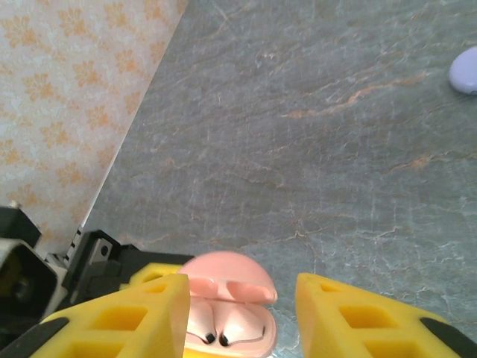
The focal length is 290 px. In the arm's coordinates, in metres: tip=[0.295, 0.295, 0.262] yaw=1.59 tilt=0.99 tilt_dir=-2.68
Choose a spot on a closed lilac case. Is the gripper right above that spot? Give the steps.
Closed lilac case: at (466, 71)
Where the gripper would land: (380, 295)
Error right in the image ~ 0.118 m
Error up in the image ~ 0.204 m
Image right, in the arm's axes = (cos(yaw), sin(yaw)) = (cos(1.59), sin(1.59)) = (-0.019, 1.000)
Image up, in the arm's axes = (-sin(yaw), cos(yaw)) = (-1.000, -0.019)
Move = error right * image right + error up * image up = 0.118 * (-0.019, 1.000) + 0.204 * (-1.000, -0.019) = (-0.206, 0.114) m
Goal = tip + move = (0.295, 0.295) + (-0.206, 0.114) = (0.089, 0.409) m
Length of the move = sqrt((-0.206)**2 + 0.114**2) = 0.235 m
Lined up (within 0.02 m)? 0.235 >= 0.02, so no
